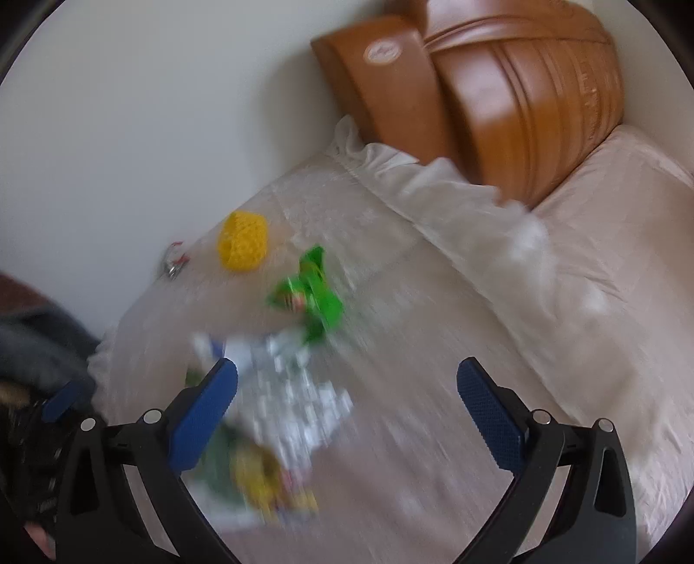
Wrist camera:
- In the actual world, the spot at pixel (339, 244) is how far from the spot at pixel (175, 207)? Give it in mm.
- The Euclidean distance from the spot at pixel (339, 244) to the spot at pixel (175, 207) measures 308 millimetres.
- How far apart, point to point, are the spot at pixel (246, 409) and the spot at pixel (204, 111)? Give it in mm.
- Measured point to point, the spot at pixel (246, 409) and the spot at pixel (204, 111) are 396 millimetres apart.
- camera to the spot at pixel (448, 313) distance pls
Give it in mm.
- Measured from the camera, the spot at pixel (448, 313) is 204 millimetres away.
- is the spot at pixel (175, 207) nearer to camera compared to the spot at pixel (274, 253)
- No.
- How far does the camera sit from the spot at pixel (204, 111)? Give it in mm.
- Seen from the camera, the spot at pixel (204, 111) lies at a depth of 293 millimetres.
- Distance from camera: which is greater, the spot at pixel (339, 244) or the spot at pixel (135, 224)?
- Measured from the camera, the farther of the spot at pixel (339, 244) and the spot at pixel (135, 224) is the spot at pixel (135, 224).
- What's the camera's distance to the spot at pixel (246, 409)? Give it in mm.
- The distance from the camera to the spot at pixel (246, 409) comes out to 147 millimetres.
